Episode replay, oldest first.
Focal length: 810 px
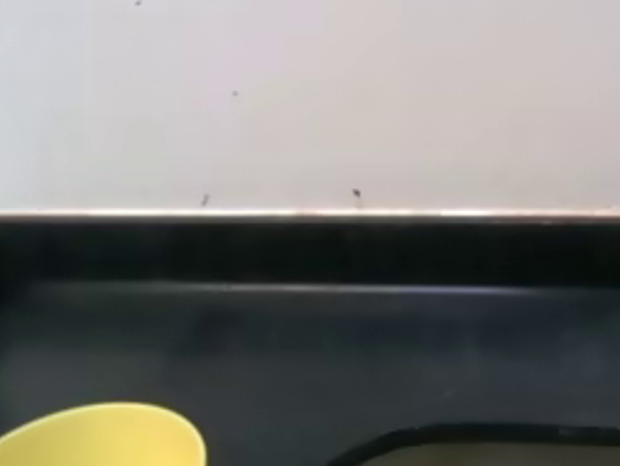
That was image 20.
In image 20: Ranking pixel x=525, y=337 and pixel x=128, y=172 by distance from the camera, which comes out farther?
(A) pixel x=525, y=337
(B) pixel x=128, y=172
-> B
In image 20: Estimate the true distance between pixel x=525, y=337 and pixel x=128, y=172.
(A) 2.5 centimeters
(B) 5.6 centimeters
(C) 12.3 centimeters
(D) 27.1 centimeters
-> D
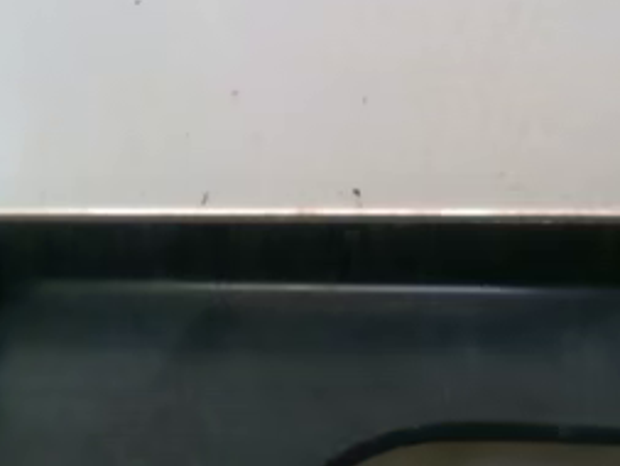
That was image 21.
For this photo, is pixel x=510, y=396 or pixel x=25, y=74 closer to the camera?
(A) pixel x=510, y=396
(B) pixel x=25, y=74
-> A
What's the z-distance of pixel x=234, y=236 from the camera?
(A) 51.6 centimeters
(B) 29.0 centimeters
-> A
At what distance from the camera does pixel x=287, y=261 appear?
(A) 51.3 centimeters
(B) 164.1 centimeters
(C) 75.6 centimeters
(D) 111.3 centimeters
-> A
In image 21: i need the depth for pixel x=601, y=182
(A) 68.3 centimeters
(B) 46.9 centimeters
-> B
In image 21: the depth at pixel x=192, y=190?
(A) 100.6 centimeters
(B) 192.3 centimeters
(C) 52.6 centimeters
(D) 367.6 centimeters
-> C
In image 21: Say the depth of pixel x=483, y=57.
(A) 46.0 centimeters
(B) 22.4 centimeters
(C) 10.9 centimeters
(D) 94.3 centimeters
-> A
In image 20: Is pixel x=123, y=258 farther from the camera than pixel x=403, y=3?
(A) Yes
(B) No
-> A
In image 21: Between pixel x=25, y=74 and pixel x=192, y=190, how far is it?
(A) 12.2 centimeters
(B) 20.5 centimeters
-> A
